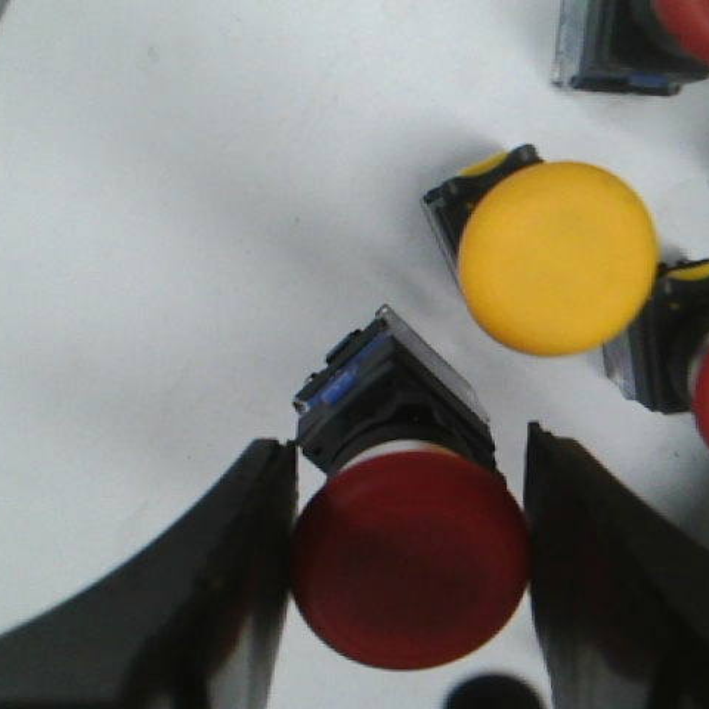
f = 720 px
[request] What's the minimum gripper opening that fits around the yellow button at <557, 259>?
(1) 3.8 centimeters
(2) 7.6 centimeters
[reply] 1
[request] How wide does the red button at <412, 542> measure?
(1) 3.6 centimeters
(2) 2.0 centimeters
[reply] 1
[request] The red button at <412, 542> and the yellow button at <557, 259>: which one is nearer to the camera?
(1) the yellow button
(2) the red button
[reply] 2
[request] What's the length of the vector from the yellow button at <557, 259> to the red button at <412, 542>?
(1) 10.1 centimeters
(2) 6.0 centimeters
[reply] 2
